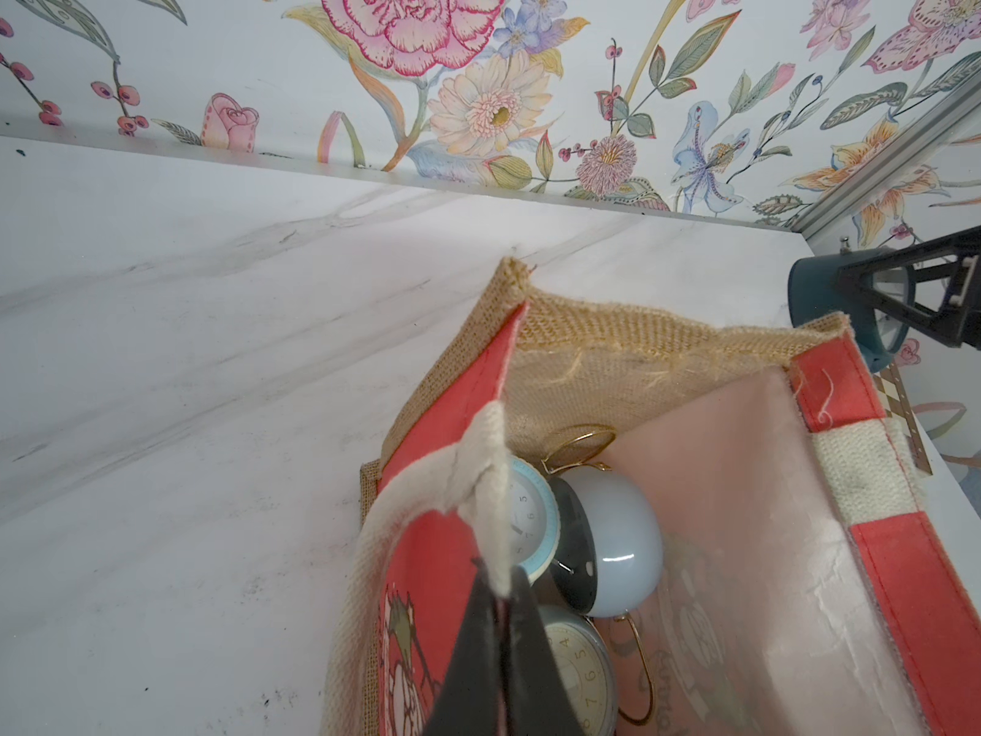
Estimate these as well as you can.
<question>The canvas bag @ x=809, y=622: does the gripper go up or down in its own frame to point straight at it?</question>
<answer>In the gripper frame, pointing straight at the canvas bag @ x=809, y=622 requires the gripper to move down.</answer>
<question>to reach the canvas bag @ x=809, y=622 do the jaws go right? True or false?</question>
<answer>true</answer>
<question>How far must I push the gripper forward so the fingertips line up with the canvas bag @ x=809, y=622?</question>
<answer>The approach depth from the fingertips to the canvas bag @ x=809, y=622 is about 0.048 m.</answer>
